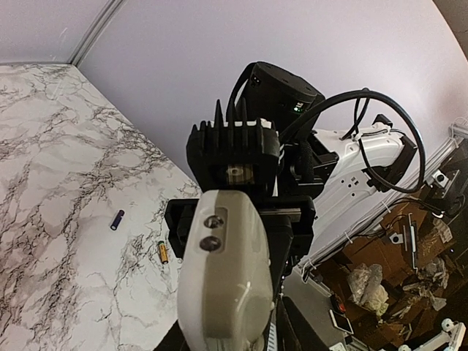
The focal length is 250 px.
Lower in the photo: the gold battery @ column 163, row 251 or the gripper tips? the gripper tips
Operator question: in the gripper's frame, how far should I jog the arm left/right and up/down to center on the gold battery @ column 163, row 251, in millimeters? left 130 millimeters and down 186 millimeters
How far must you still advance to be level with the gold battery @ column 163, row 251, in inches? roughly 9.8 inches
